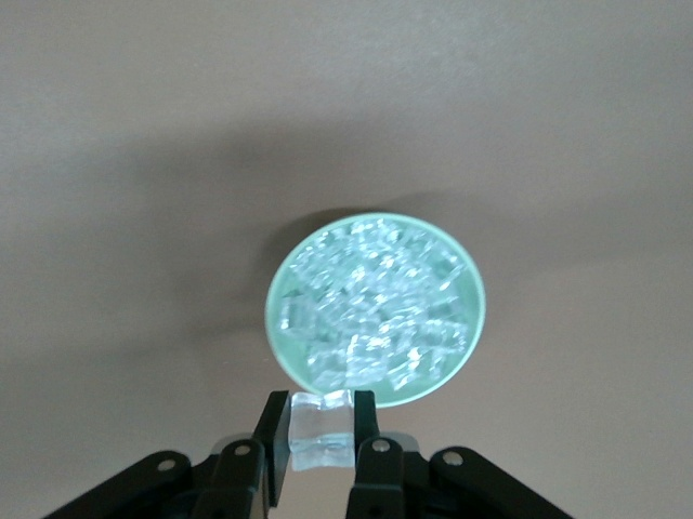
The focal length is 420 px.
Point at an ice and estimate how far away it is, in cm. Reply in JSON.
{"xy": [321, 426], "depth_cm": 15.4}
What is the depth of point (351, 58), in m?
0.255
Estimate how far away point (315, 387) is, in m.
0.275
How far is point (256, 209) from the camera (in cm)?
28.5
